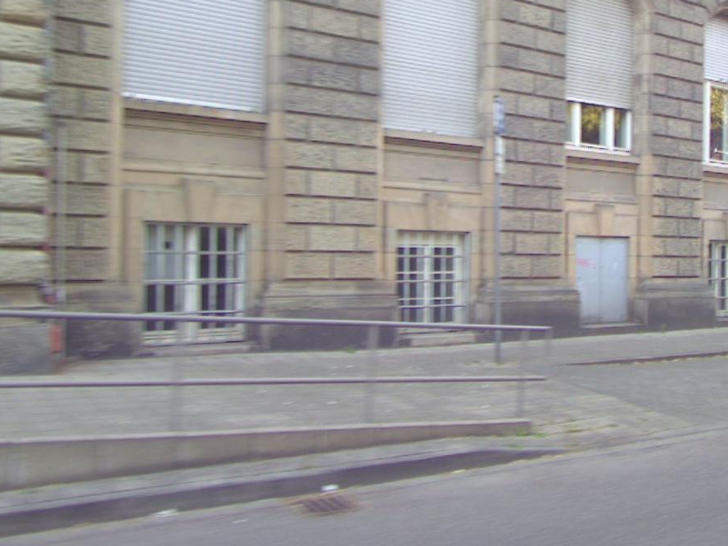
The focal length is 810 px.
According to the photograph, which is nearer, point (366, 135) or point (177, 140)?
point (177, 140)

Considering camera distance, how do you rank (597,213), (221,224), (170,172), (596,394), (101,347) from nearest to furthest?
(596,394), (101,347), (170,172), (221,224), (597,213)

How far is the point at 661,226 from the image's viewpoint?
1400 centimetres

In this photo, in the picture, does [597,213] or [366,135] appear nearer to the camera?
[366,135]

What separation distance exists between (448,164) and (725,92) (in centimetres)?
718

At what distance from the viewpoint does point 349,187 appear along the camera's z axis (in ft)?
35.6

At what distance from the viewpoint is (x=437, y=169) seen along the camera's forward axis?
39.1 ft

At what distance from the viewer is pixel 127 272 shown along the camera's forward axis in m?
9.65

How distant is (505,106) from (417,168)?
1.75m

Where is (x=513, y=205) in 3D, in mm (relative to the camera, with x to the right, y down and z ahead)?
(2328, -991, 12276)

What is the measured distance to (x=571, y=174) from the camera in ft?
43.5

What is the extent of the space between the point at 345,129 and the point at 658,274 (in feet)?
22.1

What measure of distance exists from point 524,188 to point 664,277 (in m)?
3.62

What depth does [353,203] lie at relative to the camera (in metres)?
10.9

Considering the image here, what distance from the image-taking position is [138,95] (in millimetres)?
9615

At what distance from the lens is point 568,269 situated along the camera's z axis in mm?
13108

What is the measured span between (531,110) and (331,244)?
4.05 m

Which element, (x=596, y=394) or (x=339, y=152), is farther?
(x=339, y=152)

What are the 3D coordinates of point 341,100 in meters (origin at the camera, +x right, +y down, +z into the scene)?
(-0.28, -2.22, 10.75)

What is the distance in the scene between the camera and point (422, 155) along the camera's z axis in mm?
11801

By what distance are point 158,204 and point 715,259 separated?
1094 centimetres

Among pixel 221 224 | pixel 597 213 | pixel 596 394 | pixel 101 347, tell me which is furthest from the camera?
pixel 597 213

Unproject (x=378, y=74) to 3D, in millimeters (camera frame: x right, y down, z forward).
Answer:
(231, -2704, 11354)
